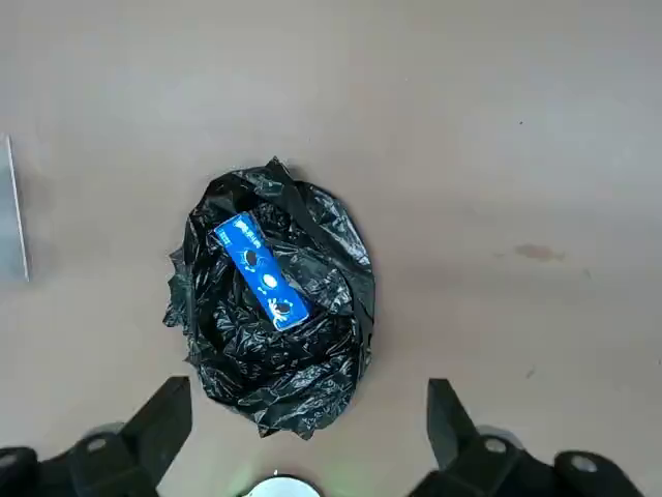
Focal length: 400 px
1. Straight-line distance, point (434,310) to the blue packet located at (262,270)? Round it.
0.28 meters.
2. Straight-line distance, the black bag located at (258,362) to point (320,341)? Round it.
0.11 meters.
3. Straight-line distance, point (140,324) to point (557,161)? Round it.
0.70 meters.
4. Straight-line distance, point (620,373) to point (184,209)? Round it.
0.74 meters.
5. Depth reading at the black bag located at (258,362)? Round it.
0.65 meters.
6. Tell me the distance from the viewpoint to point (620,373). Round it.
0.65 meters.
7. what depth is the blue packet located at (262,270) at
Round it.
0.56 meters.
